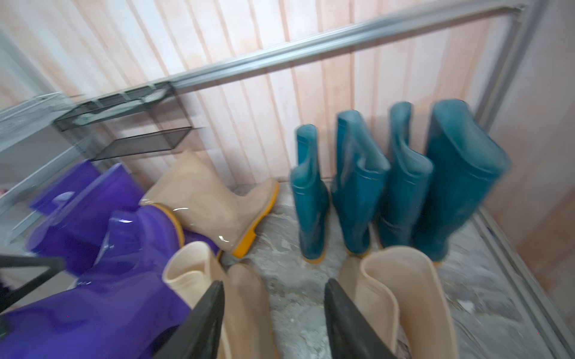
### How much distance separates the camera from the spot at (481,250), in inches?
16.1 in

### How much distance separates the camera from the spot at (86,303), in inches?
11.0 in

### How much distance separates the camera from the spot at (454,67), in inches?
16.8 in

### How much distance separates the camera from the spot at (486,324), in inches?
13.2 in

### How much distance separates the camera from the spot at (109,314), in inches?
11.1 in

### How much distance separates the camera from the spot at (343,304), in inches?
3.0 in

